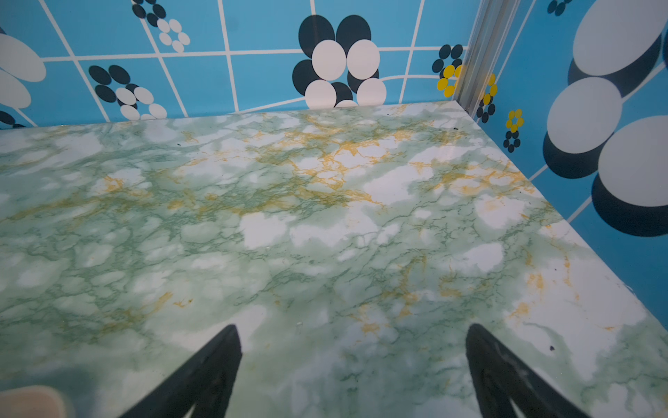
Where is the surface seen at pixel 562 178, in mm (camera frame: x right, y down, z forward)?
(266, -29, 298)

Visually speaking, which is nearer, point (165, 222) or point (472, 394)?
point (472, 394)

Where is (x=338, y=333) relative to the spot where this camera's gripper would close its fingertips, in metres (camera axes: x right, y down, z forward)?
(-0.009, 0.039, 0.076)

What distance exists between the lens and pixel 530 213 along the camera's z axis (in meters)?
0.248

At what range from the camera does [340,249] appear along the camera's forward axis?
0.215 metres

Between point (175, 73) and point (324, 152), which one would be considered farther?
point (175, 73)

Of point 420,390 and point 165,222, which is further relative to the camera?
point 165,222

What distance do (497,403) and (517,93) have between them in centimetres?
40.3

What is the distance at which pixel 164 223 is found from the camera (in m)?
0.230

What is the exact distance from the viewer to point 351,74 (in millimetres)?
400

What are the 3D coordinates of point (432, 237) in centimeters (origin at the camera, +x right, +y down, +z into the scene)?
(7.7, 3.2, 22.6)

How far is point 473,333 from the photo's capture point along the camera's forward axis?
0.276ft

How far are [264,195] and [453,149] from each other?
248mm

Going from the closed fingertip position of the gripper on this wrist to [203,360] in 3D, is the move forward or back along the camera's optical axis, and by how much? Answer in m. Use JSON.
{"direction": "back", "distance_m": 0.021}

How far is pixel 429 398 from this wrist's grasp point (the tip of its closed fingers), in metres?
0.097

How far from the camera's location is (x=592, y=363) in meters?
0.161

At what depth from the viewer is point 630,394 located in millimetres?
150

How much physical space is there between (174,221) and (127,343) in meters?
0.103

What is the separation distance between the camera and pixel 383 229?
0.230 m

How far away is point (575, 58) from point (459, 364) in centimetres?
33.9

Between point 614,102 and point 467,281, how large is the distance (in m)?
0.240

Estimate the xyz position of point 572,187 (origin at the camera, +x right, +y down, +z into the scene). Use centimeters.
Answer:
(26.9, -1.7, 28.7)

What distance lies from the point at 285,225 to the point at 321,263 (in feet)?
0.181

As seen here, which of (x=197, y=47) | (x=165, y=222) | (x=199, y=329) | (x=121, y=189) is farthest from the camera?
(x=197, y=47)

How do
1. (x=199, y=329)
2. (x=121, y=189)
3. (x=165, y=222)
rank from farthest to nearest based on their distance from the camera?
(x=121, y=189), (x=165, y=222), (x=199, y=329)

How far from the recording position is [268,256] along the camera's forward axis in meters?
0.209

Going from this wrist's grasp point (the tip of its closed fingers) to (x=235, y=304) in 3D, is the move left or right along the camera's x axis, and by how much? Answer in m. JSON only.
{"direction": "left", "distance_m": 0.090}
